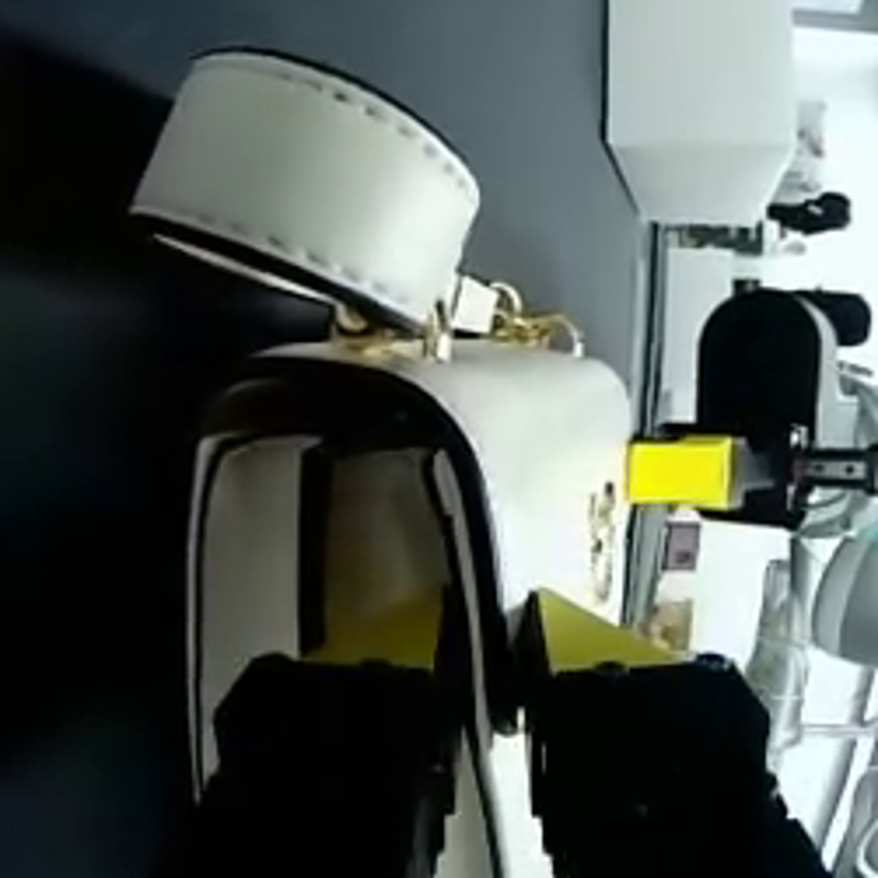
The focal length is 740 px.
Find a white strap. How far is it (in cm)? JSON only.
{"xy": [309, 187], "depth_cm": 8.1}
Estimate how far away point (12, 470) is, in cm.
8.2
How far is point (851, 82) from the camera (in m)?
5.25
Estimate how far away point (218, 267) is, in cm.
12.5
